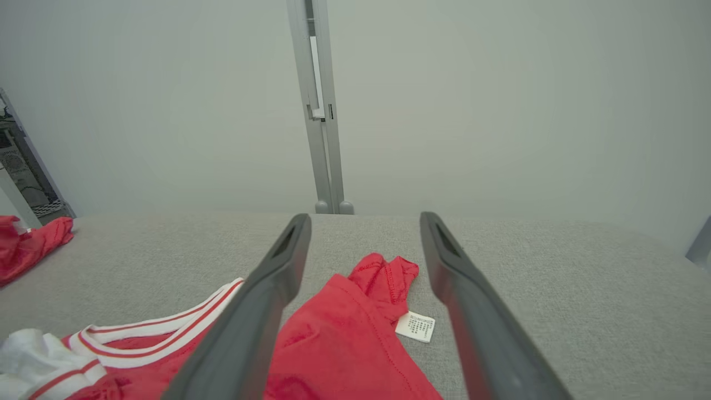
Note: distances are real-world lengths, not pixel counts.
line length the point at column 330, row 166 to the point at column 488, row 95	40.1 cm
the point at column 341, row 34 observed depth	57.8 cm
the point at column 466, row 116-the point at column 330, row 166 closer to camera	The point at column 466, row 116
the point at column 488, row 95/the point at column 91, row 97 farther from lens	The point at column 91, row 97
the point at column 328, row 41 z distance from camera	58.9 cm
range to the point at column 293, row 91	64.9 cm
